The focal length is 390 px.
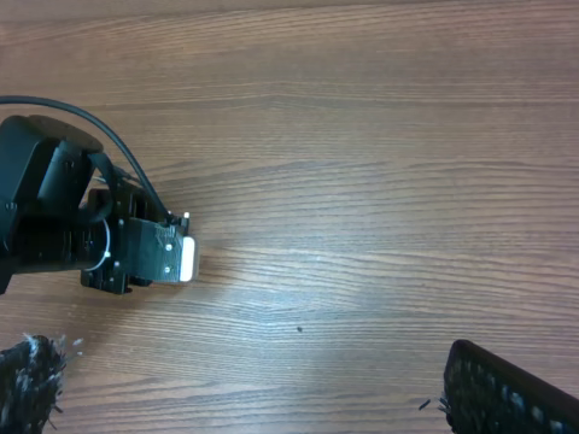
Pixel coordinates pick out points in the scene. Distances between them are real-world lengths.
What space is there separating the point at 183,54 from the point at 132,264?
370mm

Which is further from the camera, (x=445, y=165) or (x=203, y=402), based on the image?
(x=445, y=165)

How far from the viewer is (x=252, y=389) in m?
0.46

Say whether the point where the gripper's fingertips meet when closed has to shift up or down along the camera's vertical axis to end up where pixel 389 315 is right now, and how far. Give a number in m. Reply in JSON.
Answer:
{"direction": "down", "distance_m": 0.082}

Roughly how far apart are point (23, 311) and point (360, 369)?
1.437 ft

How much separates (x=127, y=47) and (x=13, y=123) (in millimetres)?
410

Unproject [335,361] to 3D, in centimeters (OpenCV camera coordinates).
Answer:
(5.3, 16.9, 46.4)

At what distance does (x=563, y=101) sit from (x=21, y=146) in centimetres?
62.2

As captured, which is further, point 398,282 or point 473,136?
point 473,136

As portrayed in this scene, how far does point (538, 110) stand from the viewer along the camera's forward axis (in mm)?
539

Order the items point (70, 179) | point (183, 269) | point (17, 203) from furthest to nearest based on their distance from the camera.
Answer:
1. point (183, 269)
2. point (70, 179)
3. point (17, 203)

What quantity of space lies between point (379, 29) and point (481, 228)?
31.8cm

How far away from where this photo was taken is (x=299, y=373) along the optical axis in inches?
18.15

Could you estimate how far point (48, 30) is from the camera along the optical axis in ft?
2.00

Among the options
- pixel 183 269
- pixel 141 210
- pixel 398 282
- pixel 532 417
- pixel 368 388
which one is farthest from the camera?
pixel 398 282

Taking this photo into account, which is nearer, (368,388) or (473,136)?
(368,388)

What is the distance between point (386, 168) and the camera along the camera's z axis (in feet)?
1.72

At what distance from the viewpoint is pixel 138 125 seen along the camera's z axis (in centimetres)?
55.6

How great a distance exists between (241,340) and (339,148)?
0.28m

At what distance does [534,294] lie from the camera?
47.7cm

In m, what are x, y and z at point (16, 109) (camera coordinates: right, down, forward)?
(-0.426, -0.169, 0.571)

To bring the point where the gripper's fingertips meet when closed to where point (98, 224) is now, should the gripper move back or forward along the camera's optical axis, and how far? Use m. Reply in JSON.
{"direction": "forward", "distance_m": 0.240}

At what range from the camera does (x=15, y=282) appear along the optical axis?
0.50 m

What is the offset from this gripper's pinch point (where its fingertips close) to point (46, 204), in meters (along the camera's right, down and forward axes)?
(-0.167, -0.043, 0.172)

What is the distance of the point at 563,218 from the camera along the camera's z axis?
1.639 ft

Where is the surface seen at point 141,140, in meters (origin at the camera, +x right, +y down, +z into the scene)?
(-0.215, -0.111, 0.550)

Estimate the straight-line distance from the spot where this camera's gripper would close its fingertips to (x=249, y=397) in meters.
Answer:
0.40
